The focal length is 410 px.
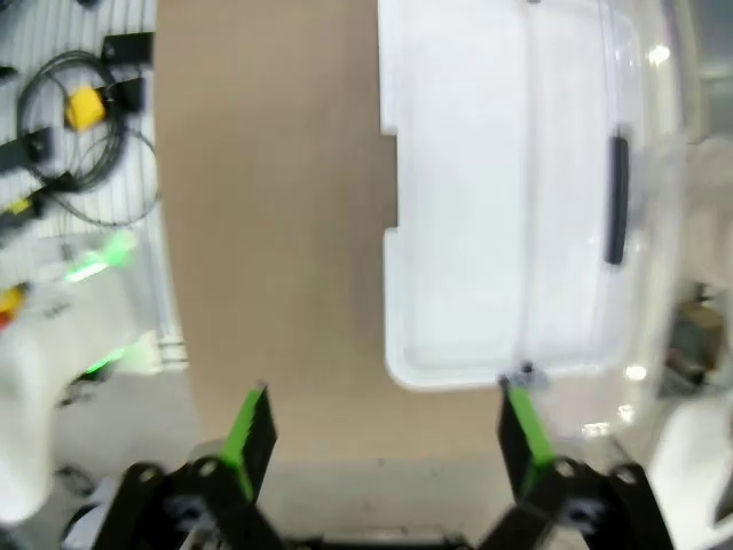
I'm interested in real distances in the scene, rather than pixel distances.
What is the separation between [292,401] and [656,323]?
1.614 feet

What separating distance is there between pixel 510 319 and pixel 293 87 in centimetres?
34.3

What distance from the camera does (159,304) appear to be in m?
0.59

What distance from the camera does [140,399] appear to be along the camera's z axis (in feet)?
4.80

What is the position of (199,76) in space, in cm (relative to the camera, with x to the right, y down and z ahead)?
(-17.5, -21.8, 37.2)

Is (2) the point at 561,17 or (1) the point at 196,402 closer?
(2) the point at 561,17

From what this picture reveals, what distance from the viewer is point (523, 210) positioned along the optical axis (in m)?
0.42

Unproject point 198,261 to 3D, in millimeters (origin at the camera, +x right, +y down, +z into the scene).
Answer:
(-184, -25, 429)

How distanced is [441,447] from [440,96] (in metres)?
0.42

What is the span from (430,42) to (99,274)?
1.750 ft

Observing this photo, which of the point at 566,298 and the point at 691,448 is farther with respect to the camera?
the point at 691,448

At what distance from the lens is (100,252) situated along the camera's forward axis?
0.55 meters

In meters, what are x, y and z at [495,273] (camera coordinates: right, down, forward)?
(0.140, -0.012, 0.438)

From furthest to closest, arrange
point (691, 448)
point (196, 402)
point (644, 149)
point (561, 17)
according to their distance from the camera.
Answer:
point (691, 448) > point (196, 402) > point (644, 149) > point (561, 17)

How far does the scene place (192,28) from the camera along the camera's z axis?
13.97 inches

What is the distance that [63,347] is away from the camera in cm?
39.7

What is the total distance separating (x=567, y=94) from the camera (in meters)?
0.38

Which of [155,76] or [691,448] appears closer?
[155,76]

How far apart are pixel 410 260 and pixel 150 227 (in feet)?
1.29

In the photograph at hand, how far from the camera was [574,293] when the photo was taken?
1.472 ft

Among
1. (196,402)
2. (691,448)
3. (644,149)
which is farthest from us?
(691,448)

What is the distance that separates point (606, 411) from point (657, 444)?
196mm

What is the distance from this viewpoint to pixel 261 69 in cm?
37.4
